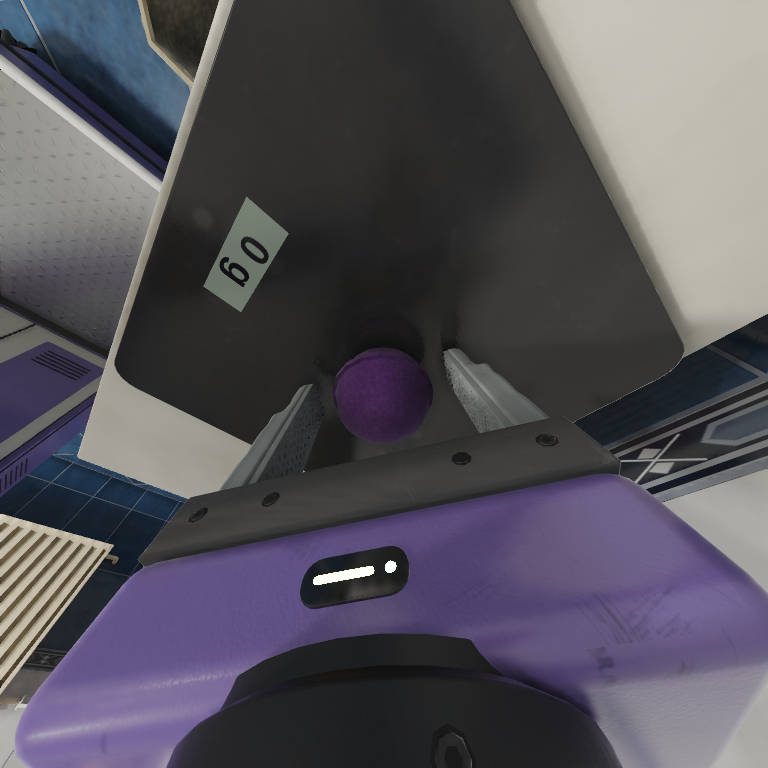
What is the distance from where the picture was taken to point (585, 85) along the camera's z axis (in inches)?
4.90

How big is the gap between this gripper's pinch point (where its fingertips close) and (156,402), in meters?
0.225

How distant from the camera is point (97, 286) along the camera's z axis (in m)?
0.744

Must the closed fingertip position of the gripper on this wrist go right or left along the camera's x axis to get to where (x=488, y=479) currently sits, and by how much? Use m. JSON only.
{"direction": "right", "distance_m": 0.024}

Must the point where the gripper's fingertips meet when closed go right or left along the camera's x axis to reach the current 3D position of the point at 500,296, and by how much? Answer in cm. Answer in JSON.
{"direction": "right", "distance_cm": 7.1}

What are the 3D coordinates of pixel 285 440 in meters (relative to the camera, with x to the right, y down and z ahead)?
(-0.046, 0.027, 0.126)

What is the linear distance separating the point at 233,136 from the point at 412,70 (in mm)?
81

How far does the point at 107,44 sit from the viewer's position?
60.2cm

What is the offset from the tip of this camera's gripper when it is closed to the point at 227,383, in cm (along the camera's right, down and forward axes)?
(-11.9, 0.0, 2.2)

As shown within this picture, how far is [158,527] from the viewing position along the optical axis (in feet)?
5.461

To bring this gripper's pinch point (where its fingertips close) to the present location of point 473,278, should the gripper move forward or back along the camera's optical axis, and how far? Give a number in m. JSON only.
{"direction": "back", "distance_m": 0.031}

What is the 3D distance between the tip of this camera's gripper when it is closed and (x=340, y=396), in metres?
0.039

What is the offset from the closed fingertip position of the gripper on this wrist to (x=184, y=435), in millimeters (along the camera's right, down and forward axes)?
(-208, 55, 97)

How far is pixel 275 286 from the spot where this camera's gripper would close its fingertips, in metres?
0.089

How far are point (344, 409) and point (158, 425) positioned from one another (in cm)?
24.2

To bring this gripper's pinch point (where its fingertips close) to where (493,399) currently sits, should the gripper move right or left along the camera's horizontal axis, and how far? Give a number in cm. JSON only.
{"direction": "right", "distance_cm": 4.5}

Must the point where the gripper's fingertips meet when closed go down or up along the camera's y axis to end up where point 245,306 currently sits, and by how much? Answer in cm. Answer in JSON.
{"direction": "up", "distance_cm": 4.8}

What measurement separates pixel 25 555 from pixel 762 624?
7.076 feet

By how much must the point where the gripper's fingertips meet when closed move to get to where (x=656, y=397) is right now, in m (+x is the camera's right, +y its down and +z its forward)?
(0.275, 0.014, 0.085)

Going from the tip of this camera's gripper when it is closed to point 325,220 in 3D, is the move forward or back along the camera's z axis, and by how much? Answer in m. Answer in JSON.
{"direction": "back", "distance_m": 0.046}
